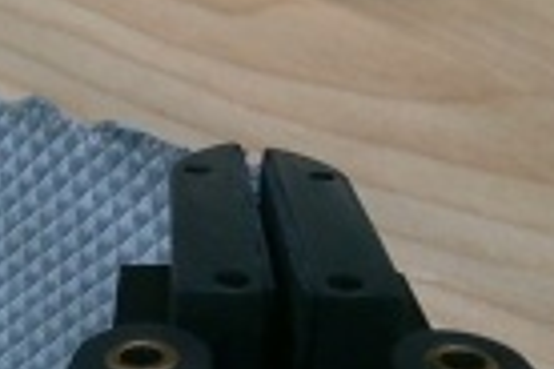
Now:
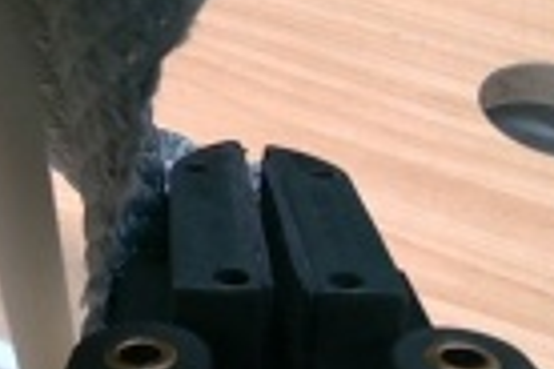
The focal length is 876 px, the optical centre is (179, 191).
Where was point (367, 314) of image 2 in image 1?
on the gripper
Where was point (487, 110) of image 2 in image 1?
out of view
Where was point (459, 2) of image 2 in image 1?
out of view
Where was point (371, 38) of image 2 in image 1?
out of view
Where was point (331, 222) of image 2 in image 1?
on the gripper
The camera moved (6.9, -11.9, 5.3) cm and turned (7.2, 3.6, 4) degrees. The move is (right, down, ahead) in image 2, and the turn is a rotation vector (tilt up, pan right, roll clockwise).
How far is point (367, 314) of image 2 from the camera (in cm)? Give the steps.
Match in image 1: it moves with the camera, so can't triangulate
Depth ≈ 7.6 cm
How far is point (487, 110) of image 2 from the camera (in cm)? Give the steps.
Match in image 1: out of view, so can't triangulate
Depth ≈ 28.2 cm
